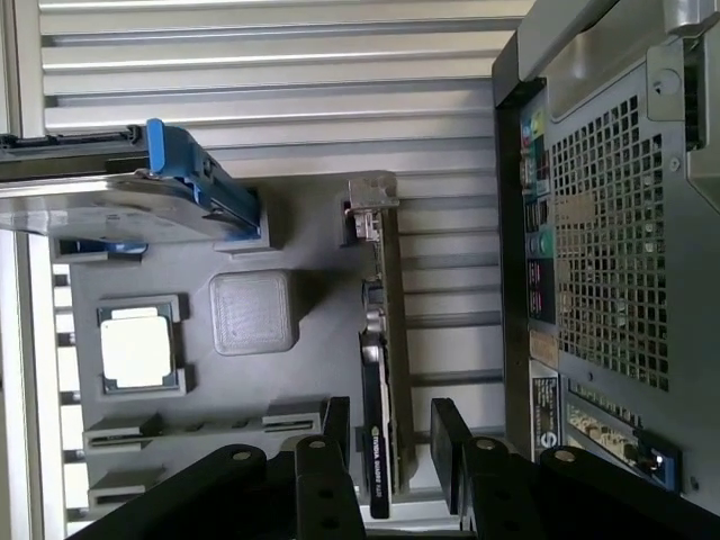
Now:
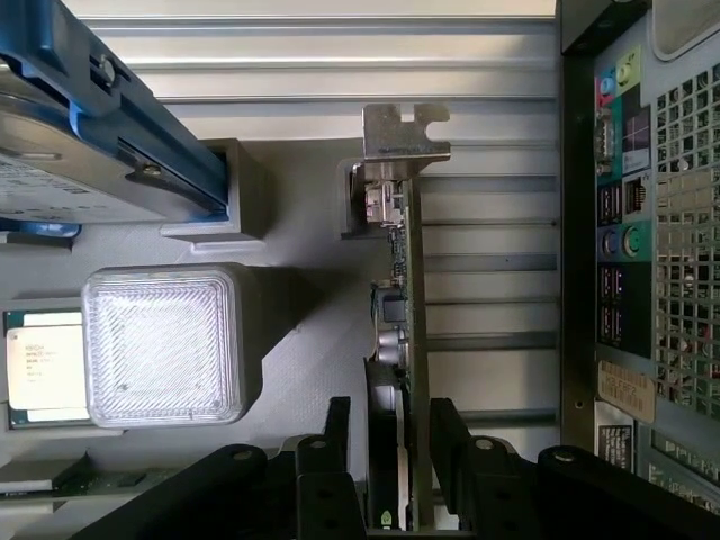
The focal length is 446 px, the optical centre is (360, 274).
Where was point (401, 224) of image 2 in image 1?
[378, 239]
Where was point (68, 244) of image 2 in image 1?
[138, 258]
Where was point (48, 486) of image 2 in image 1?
[137, 431]
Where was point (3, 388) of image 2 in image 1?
[99, 364]
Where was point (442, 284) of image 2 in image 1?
[417, 278]
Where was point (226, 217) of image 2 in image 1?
[258, 236]
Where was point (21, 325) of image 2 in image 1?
[110, 318]
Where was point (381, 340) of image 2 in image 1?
[368, 316]
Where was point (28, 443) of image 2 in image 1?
[118, 403]
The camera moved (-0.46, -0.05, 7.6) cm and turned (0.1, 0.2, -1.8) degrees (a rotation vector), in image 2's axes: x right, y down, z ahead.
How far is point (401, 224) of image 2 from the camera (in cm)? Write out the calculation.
Same point in image 1: (378, 239)
Lens distortion: small
Without the rotation = (378, 239) rotated by (-0.1, -0.2, 1.8) degrees = (378, 240)
Shift in x = 378 - 401 = -23 px
Pixels from centre = 378 - 360 = 18 px
Depth = (focal length * move right - pixels from centre * move ahead) / shift = (446 * (-0.46) - 18 * 7.6) / (-23) = (-205.16 - 136.8) / (-23) = -341.96 / (-23) = 14.9 cm
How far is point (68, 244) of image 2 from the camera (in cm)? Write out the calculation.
Same point in image 1: (138, 258)
Lens distortion: small
Without the rotation = (138, 258) rotated by (-0.1, -0.2, 1.8) degrees = (137, 252)
Shift in x = 137 - 68 = 69 px
Pixels from centre = 137 - 360 = -223 px
Depth = (focal length * move right - pixels from centre * move ahead) / shift = (446 * (-0.46) - (-223) * 7.6) / 69 = (-205.16 - (-1694.8)) / 69 = 1489.64 / 69 = 21.6 cm
